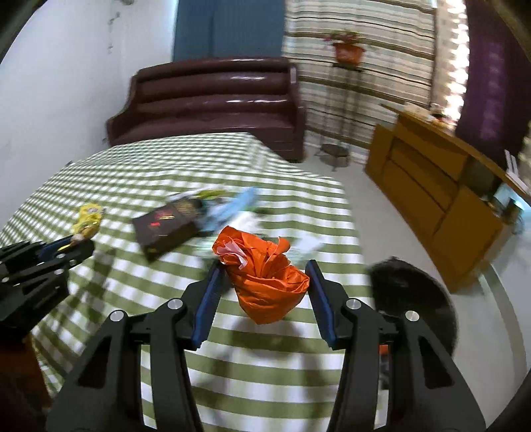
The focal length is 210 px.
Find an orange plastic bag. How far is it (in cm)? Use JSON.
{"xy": [269, 287], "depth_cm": 9.7}
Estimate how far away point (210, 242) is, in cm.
18.8
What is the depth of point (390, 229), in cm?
113.8
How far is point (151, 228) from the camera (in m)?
0.204
